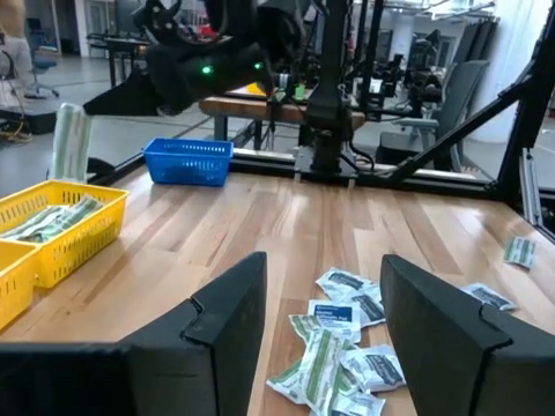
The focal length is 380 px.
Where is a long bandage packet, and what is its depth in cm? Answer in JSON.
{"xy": [371, 363], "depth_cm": 31.6}
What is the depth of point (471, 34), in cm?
310.0
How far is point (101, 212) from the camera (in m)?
0.424
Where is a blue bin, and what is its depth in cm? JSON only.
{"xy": [186, 162], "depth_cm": 65.8}
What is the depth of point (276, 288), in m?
0.410
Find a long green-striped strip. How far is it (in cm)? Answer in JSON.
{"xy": [318, 368], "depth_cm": 30.4}
